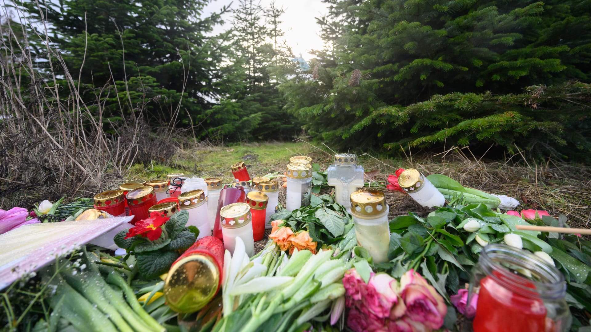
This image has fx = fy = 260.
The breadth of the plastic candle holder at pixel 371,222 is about 5.4 centimetres.
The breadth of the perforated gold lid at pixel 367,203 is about 5.6 centimetres.
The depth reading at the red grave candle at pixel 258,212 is 57.9 centimetres.
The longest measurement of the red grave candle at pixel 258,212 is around 11.0 centimetres.
